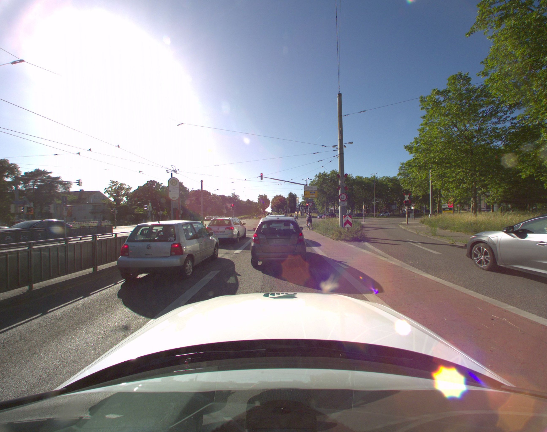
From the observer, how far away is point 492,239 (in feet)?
17.7

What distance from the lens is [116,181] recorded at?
62.6m

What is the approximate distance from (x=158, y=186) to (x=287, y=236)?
7364 cm

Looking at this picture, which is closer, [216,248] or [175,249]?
[175,249]

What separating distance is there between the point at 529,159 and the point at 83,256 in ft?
102

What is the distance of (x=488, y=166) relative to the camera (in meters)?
17.6

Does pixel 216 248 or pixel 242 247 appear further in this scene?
pixel 242 247

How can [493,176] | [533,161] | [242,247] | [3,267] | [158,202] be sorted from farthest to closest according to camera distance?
1. [158,202]
2. [533,161]
3. [493,176]
4. [242,247]
5. [3,267]

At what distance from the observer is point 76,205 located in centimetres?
6458

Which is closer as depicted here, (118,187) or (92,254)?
(92,254)

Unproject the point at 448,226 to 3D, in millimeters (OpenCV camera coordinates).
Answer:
(13966, 899, 16667)

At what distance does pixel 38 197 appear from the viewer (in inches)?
2298

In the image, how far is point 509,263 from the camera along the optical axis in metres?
4.97

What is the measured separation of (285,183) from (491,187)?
21627 mm

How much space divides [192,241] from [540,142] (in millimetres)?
17632

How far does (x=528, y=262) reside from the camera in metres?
4.53

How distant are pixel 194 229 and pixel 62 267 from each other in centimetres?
297

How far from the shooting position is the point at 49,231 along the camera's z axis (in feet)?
42.5

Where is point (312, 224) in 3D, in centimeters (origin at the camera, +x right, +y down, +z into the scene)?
(356, 100, 2101)

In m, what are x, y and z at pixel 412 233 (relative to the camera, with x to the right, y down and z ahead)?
(10.61, 1.44, 16.08)

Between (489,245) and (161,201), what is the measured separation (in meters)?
70.3

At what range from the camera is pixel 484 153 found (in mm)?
19379

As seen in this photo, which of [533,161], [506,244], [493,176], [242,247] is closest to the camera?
[506,244]
